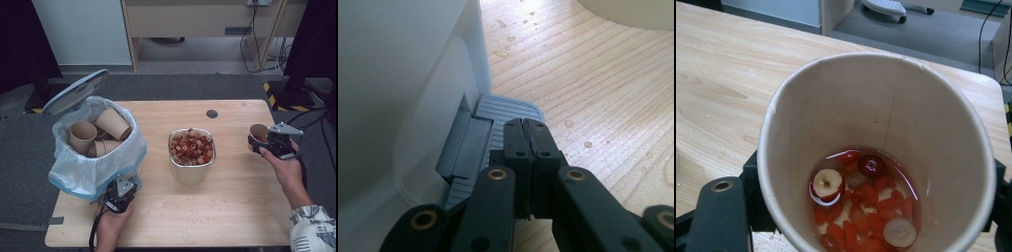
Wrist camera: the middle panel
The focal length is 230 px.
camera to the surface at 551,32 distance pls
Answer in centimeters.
I'd say 17.7 centimeters.
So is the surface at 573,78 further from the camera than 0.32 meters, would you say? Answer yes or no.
no
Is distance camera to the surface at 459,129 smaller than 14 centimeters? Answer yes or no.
yes
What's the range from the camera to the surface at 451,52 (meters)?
About 0.087 meters.
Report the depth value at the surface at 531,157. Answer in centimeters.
Around 7.5 centimeters.
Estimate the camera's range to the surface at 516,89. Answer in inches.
About 5.9 inches from the camera.
